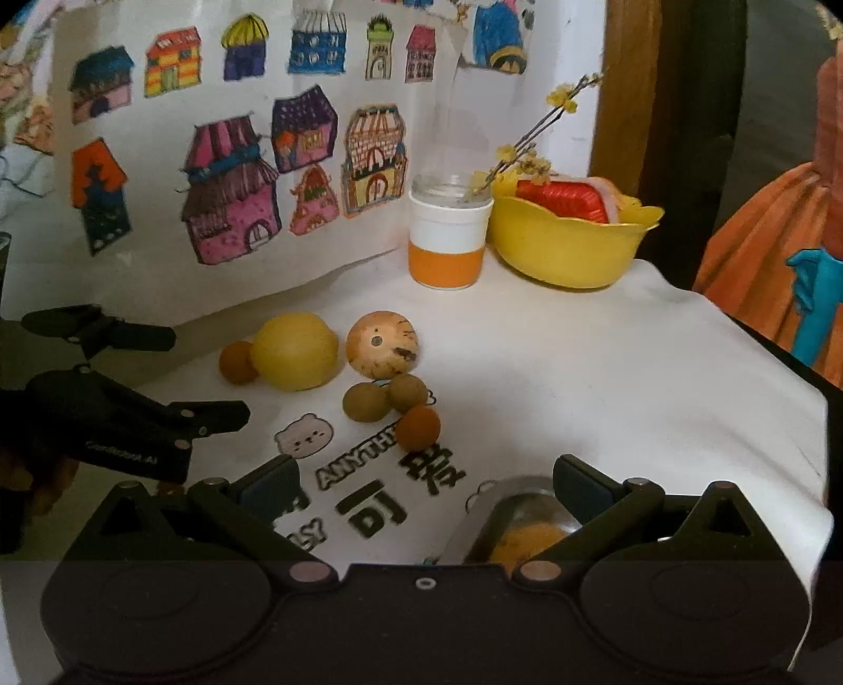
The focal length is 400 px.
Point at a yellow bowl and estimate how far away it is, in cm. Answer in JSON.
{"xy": [571, 240], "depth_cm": 35.1}
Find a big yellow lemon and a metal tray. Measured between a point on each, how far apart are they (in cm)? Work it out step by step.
Big yellow lemon: at (294, 359), depth ≈ 25.8 cm
Metal tray: at (519, 498), depth ≈ 21.0 cm
Difference in the image plane ≈ 16.3 cm
Depth difference = 25.8 - 21.0 = 4.8 cm
Distance = √(difference in the image plane² + depth difference²) = √(16.3² + 4.8²) = 17.0 cm
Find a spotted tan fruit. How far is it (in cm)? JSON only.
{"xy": [382, 343], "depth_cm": 27.4}
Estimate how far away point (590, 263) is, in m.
0.372
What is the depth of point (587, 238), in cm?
34.3
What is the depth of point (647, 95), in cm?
36.3
